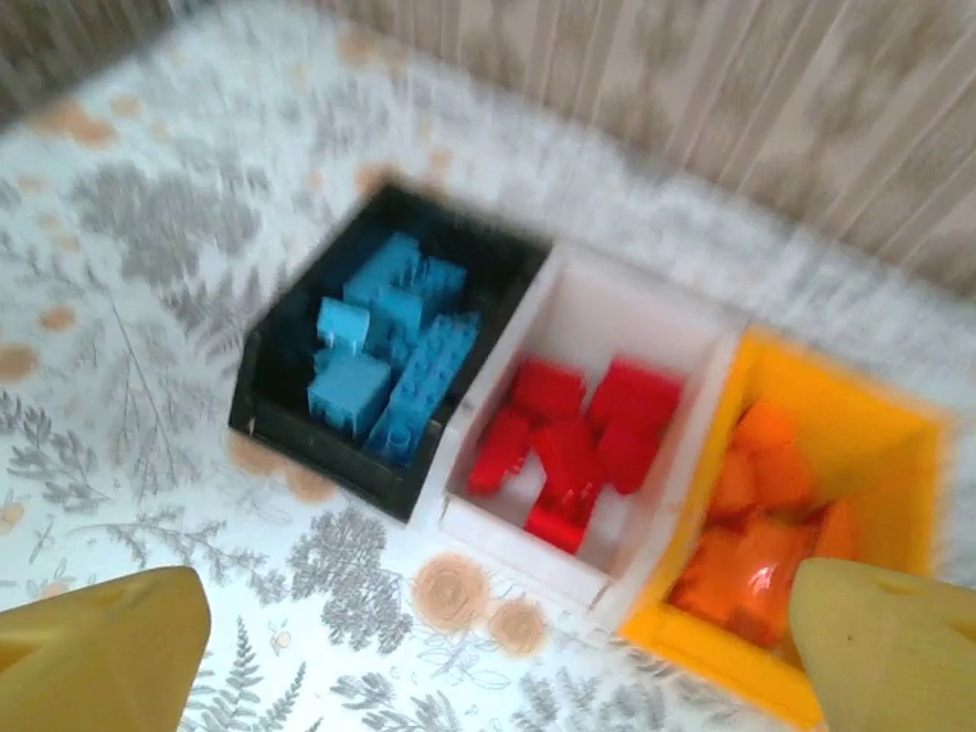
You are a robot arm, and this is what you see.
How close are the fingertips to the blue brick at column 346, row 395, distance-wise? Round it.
26 centimetres
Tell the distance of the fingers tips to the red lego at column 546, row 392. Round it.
27 centimetres
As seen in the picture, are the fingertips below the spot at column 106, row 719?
no
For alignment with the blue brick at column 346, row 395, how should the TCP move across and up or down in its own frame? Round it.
left by 8 centimetres; down by 9 centimetres
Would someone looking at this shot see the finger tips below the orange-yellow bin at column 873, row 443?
yes
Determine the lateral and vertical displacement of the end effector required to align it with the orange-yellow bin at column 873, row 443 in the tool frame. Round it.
right by 23 centimetres; down by 12 centimetres
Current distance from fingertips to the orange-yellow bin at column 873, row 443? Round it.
34 centimetres
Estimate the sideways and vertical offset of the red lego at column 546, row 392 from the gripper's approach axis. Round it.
right by 3 centimetres; down by 10 centimetres
